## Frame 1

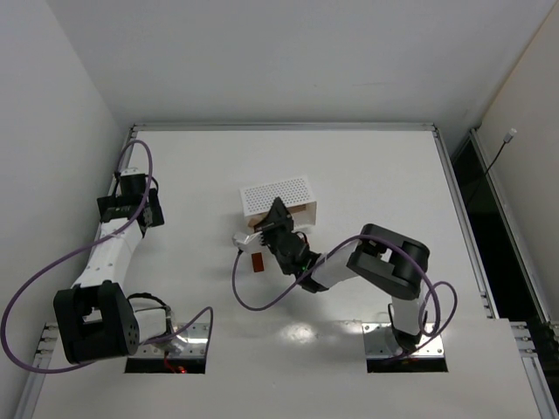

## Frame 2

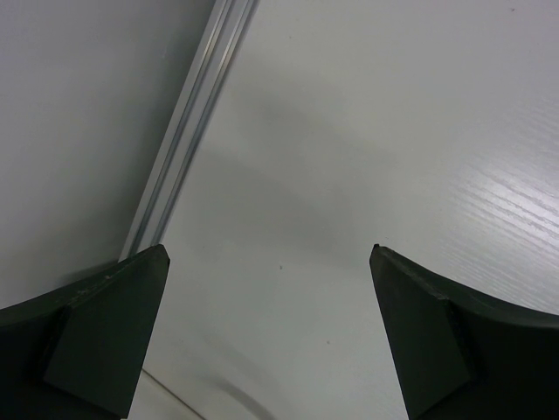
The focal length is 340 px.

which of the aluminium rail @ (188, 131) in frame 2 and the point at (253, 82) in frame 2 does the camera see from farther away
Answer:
The aluminium rail @ (188, 131) in frame 2.
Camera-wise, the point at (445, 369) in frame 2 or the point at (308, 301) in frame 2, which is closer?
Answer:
The point at (445, 369) in frame 2.
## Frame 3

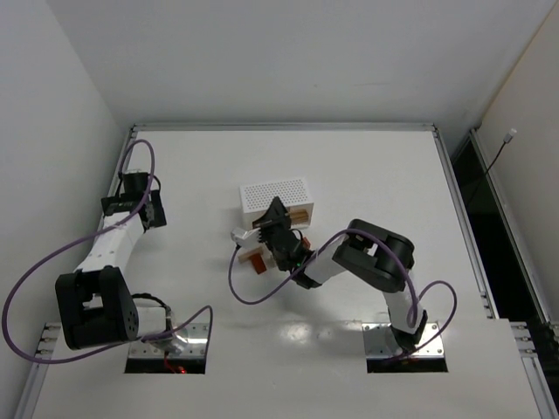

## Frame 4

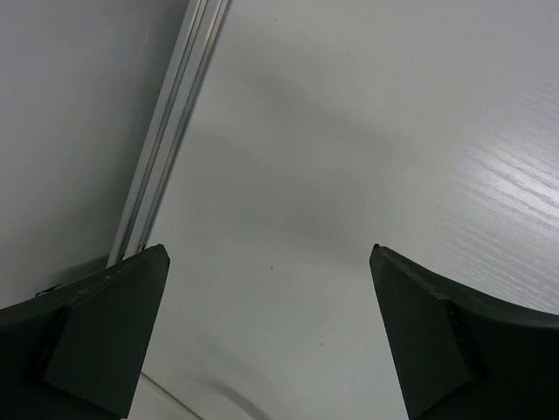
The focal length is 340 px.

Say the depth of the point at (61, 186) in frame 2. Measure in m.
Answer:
About 0.324 m.
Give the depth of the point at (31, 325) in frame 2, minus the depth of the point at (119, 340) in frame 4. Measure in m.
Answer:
-0.036 m.
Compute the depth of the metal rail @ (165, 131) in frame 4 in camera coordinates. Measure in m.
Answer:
About 0.293 m.
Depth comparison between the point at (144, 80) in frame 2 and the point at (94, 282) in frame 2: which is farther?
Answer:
The point at (144, 80) in frame 2.
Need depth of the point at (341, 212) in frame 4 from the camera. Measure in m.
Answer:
About 0.237 m.
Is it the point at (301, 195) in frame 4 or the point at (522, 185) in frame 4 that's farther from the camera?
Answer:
The point at (301, 195) in frame 4.
